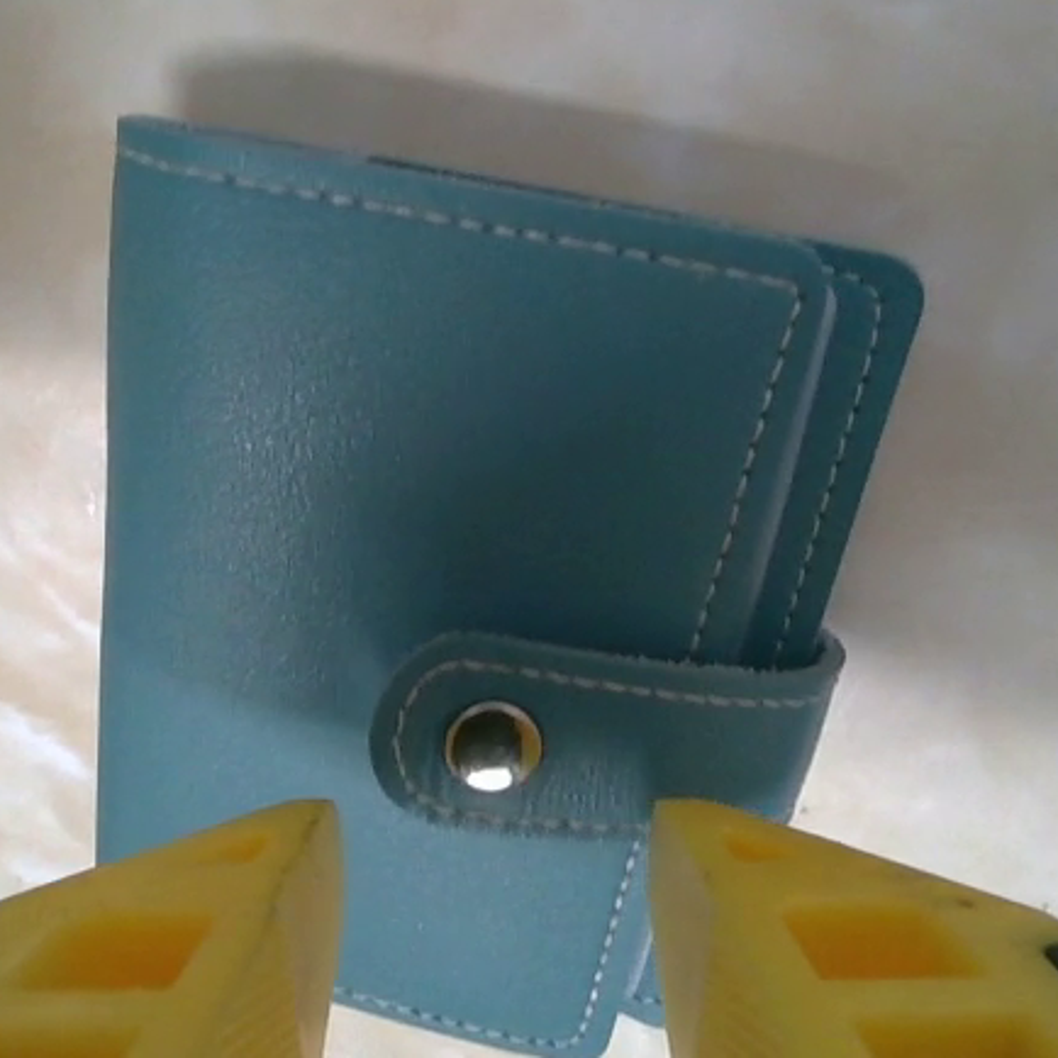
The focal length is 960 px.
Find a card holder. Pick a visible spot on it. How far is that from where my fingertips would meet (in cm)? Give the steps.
Where the fingertips would meet: pixel (496, 845), depth ≈ 9.3 cm
Card holder: pixel (471, 447), depth ≈ 9.3 cm
Ahead = object depth - fingertip depth = 9.3 - 9.3 = 0.0 cm
Right of the fingertips ≈ -0.2 cm
Down from the fingertips ≈ -3.9 cm
Straight-line distance = sqrt(ahead^2 + right^2 + down^2) = sqrt(0.0^2 + (-0.2)^2 + (-3.9)^2) = 3.9 cm
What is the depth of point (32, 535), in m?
0.12
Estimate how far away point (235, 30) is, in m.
0.10
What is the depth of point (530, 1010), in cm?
11.9
